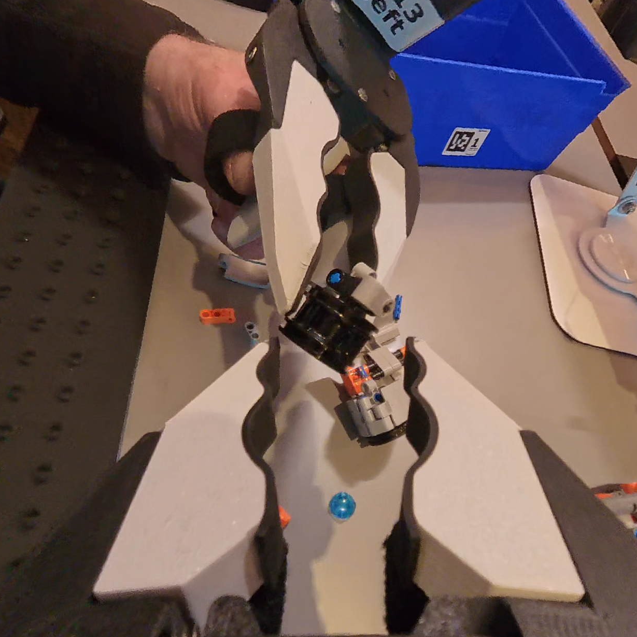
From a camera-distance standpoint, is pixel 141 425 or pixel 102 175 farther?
pixel 102 175

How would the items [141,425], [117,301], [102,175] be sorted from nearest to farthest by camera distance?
[141,425], [117,301], [102,175]

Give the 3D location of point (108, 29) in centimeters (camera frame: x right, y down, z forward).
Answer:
(-11.9, -15.9, 27.7)

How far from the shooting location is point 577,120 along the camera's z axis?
443mm

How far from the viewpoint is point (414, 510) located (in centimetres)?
6.9

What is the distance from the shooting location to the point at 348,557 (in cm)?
22.7

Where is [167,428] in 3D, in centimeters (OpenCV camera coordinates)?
(-3.3, 2.6, 9.1)

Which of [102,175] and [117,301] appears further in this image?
[102,175]

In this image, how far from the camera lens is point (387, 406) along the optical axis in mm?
238

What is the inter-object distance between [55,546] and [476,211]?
1.459ft

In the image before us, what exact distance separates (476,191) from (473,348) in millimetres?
197

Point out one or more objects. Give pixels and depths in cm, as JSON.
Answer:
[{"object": "small grey-and-orange subassembly", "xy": [369, 405], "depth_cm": 24.1}, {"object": "blue round stud", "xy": [340, 505], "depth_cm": 23.8}, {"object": "orange beam", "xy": [216, 314], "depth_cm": 30.0}, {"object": "blue bin", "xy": [512, 101], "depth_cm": 40.5}]

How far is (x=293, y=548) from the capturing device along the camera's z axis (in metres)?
0.23

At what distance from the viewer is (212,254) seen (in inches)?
13.17

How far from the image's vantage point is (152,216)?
1.068 feet

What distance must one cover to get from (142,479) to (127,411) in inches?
7.69

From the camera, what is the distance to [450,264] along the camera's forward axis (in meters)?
0.38

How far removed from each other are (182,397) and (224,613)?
0.22m
